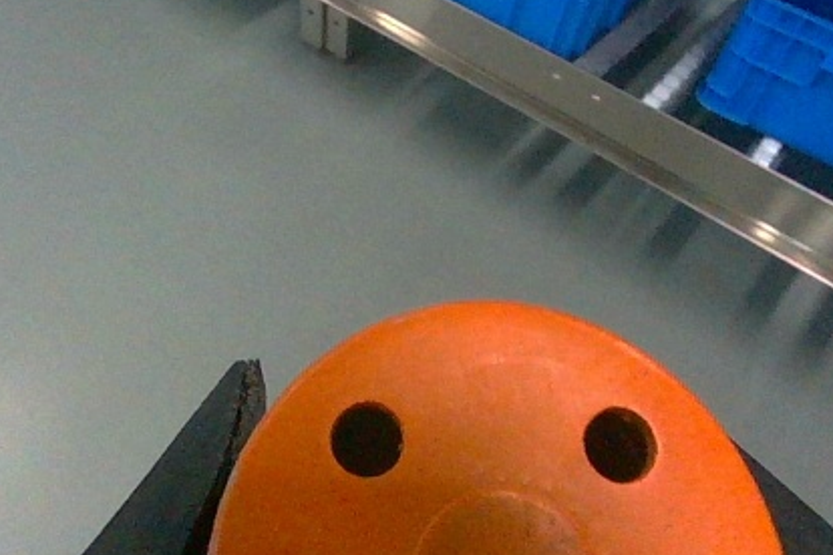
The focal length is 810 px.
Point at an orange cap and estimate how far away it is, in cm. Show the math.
Location: (487, 491)
Endpoints: (228, 490), (757, 490)
Size in the image = 757 - 228 = 529 px
Physical size ≈ 4.5 cm
Depth = focal length * physical size / size in the image = 810 * 4.5 / 529 = 6.9 cm
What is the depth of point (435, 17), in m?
1.133
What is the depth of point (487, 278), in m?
1.257
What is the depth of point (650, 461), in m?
0.068
